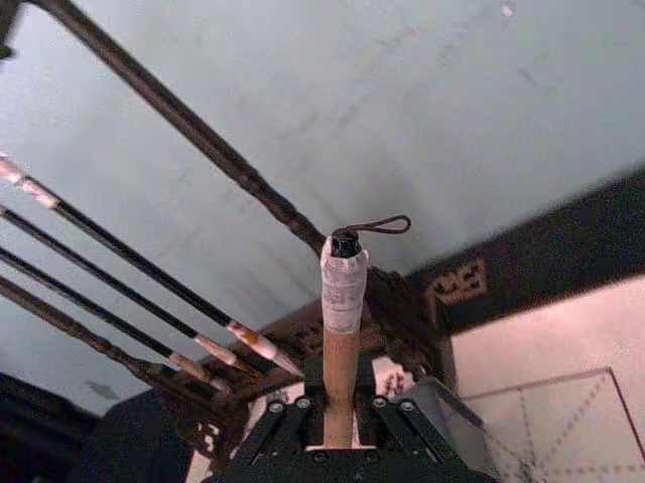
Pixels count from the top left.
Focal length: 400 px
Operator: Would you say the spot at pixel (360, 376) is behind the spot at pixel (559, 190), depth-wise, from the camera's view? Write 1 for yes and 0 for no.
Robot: 0
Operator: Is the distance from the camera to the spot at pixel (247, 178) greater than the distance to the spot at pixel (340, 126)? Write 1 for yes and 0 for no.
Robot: 0
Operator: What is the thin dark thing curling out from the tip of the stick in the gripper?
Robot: It is a small loop of cord.
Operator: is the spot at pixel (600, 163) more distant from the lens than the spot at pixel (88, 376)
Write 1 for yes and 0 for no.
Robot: 0
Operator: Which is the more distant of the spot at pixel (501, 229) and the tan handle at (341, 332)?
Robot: the spot at pixel (501, 229)
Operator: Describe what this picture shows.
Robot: A black gripper holds a light wooden stick with a white wrapped section and a dark loop at its end, beside a dark carved rack with several brushes hanging from it.
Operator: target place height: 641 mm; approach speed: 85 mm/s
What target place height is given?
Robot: The target place height is 641 mm.
